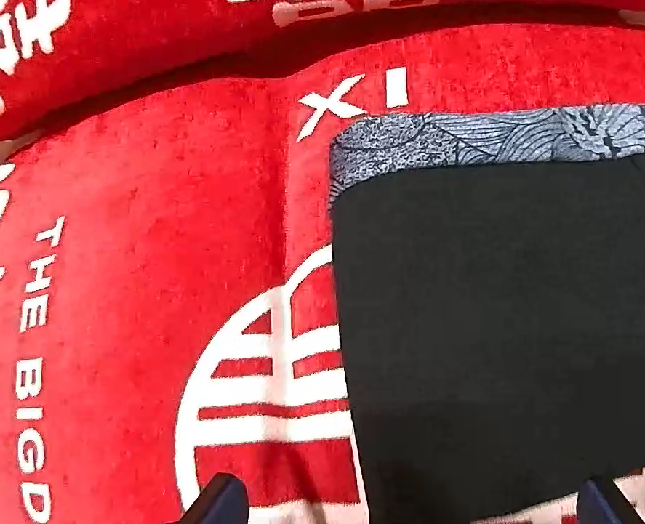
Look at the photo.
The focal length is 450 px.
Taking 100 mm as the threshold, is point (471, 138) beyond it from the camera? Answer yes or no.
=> yes
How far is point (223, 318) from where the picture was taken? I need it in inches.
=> approx. 12 in
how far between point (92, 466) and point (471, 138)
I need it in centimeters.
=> approx. 31 cm
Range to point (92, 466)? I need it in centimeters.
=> approx. 27 cm
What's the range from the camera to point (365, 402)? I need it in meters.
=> approx. 0.18 m
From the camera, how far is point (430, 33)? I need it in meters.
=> approx. 0.37 m
